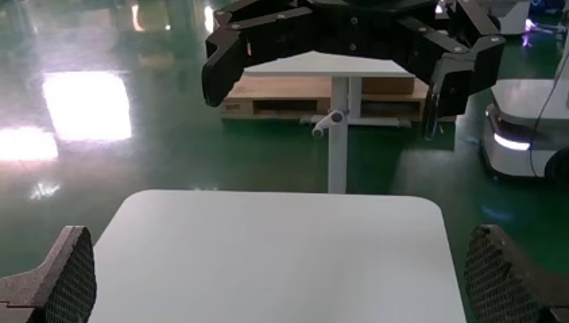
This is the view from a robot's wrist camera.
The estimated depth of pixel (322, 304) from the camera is 766 millimeters.
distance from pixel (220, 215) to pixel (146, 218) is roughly 117 millimeters
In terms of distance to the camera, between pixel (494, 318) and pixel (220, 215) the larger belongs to pixel (220, 215).
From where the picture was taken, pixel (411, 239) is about 917 millimeters away.
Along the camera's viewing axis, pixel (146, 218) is 900 millimeters out.
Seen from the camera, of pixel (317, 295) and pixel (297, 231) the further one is pixel (297, 231).
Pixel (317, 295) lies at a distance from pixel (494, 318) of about 653 millimeters.
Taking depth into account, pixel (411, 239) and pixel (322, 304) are 219 millimeters apart.
